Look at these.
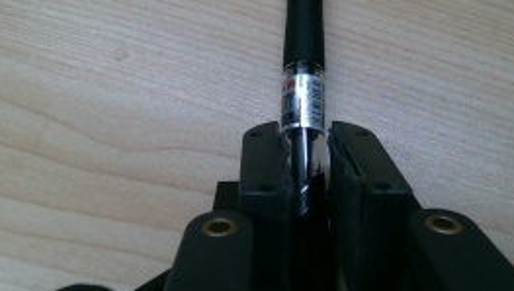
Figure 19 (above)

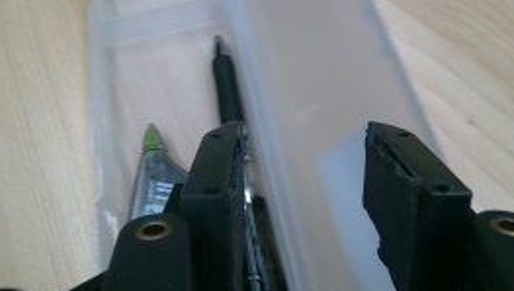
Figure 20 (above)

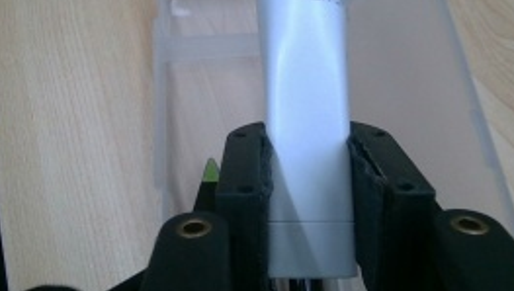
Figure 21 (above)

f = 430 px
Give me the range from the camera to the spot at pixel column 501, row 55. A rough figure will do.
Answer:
Approximately 232 mm.
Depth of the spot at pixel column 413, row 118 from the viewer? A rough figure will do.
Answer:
Approximately 216 mm.
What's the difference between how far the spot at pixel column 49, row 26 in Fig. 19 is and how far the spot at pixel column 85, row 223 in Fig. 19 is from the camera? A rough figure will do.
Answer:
Approximately 23 mm.
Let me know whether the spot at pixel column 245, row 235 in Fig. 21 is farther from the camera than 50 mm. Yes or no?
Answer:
Yes.
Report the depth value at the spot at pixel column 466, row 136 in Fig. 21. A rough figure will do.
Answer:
Approximately 214 mm.
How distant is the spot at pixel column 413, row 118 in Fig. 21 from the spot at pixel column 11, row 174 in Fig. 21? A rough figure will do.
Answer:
Approximately 198 mm.
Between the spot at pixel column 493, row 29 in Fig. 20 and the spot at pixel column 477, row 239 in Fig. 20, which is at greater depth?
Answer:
The spot at pixel column 493, row 29 in Fig. 20.
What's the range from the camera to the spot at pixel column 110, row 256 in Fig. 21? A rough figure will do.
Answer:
Approximately 190 mm.
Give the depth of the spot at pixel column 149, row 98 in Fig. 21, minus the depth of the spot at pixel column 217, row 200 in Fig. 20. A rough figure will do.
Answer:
144 mm.
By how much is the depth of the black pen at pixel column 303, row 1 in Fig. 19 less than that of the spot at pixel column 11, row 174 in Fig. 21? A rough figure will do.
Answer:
91 mm.
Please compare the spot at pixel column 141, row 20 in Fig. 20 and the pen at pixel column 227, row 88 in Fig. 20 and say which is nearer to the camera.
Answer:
The pen at pixel column 227, row 88 in Fig. 20.
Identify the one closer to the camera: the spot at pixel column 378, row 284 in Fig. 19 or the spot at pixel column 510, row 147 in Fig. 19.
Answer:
The spot at pixel column 378, row 284 in Fig. 19.
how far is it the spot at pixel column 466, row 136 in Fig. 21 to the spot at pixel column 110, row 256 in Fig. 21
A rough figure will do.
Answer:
Approximately 181 mm.
